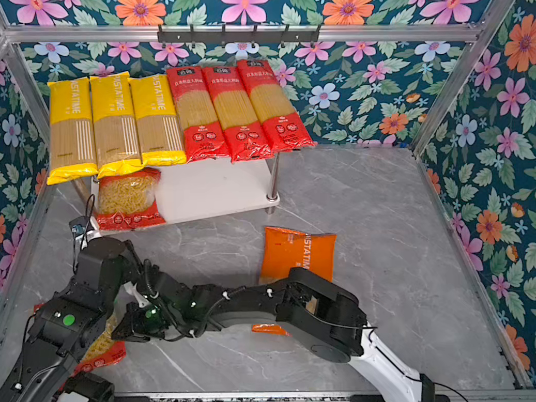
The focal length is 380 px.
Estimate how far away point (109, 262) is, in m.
0.570
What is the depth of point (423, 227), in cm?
104.7
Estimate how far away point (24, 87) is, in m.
1.060
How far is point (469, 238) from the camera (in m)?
1.038
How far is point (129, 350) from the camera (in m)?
0.849
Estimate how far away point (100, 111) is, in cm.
80.1
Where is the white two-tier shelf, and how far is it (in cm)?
(188, 192), 102.4 cm
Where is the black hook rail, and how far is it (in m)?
(191, 37), 0.936 m
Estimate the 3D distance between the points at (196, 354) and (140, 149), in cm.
47.3
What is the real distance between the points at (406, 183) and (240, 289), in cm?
75.8
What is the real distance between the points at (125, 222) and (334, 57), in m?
0.704
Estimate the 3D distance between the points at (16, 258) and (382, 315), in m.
0.959
